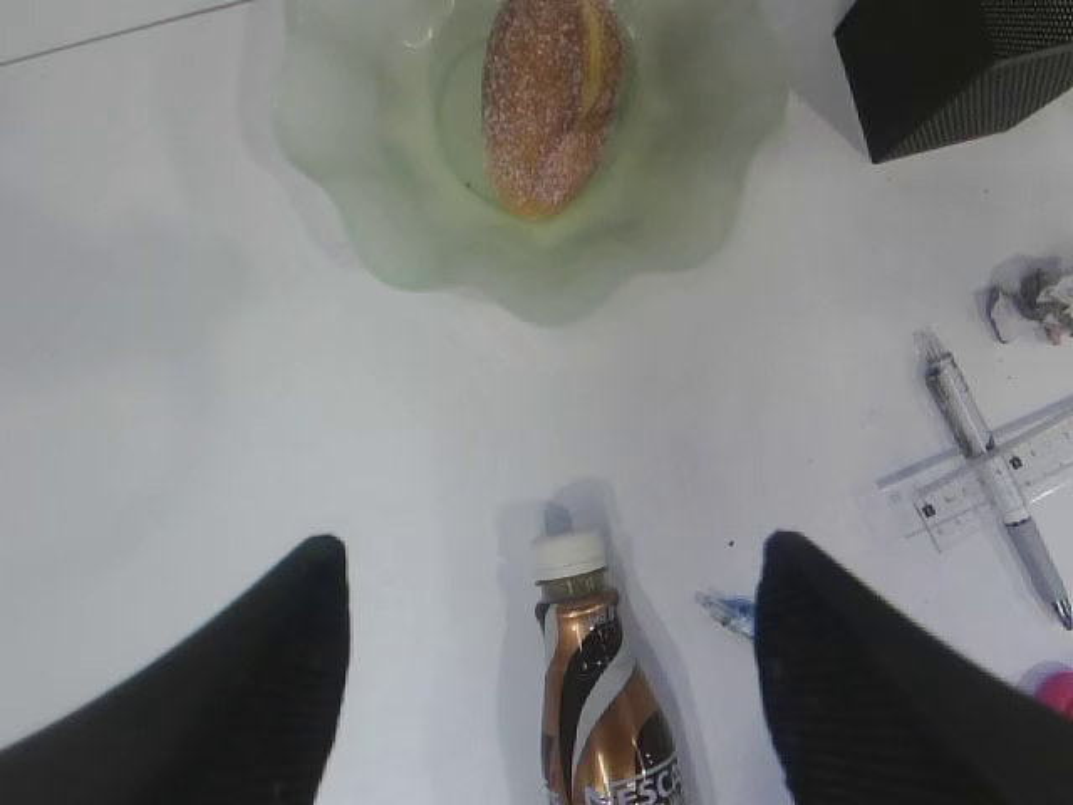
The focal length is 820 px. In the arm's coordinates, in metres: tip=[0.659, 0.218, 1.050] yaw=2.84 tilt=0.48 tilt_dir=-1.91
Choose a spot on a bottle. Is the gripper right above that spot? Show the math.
Bottle: at (606, 742)
Spot straight below the gripper: (531, 504)
Offset right in the image: about 0.030 m
Offset up in the image: about -0.090 m
Image right, in the arm's axes = (cos(yaw), sin(yaw)) = (cos(2.84), sin(2.84)) = (-0.955, 0.297)
Image up, in the arm's axes = (-sin(yaw), cos(yaw)) = (-0.297, -0.955)
Move = offset right * image right + offset up * image up = 0.030 * (-0.955, 0.297) + (-0.090) * (-0.297, -0.955) = (-0.002, 0.095) m
Goal = tip + move = (0.659, 0.218) + (-0.002, 0.095) = (0.657, 0.313) m
Length of the move = sqrt((-0.002)^2 + 0.095^2) = 0.095 m
Lined up (within 0.02 m)? 0.095 >= 0.02, so no
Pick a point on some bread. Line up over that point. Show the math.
Bread: at (557, 51)
Spot straight below the gripper: (531, 504)
Offset right in the image: about 0.008 m
Offset up in the image: about 0.190 m
Image right, in the arm's axes = (cos(yaw), sin(yaw)) = (cos(2.84), sin(2.84)) = (-0.955, 0.297)
Image up, in the arm's axes = (-sin(yaw), cos(yaw)) = (-0.297, -0.955)
Move = offset right * image right + offset up * image up = 0.008 * (-0.955, 0.297) + 0.190 * (-0.297, -0.955) = (-0.064, -0.179) m
Goal = tip + move = (0.659, 0.218) + (-0.064, -0.179) = (0.595, 0.039) m
Length of the move = sqrt((-0.064)^2 + (-0.179)^2) = 0.190 m
Lined up before the move (within 0.02 m)? 0.190 >= 0.02, so no
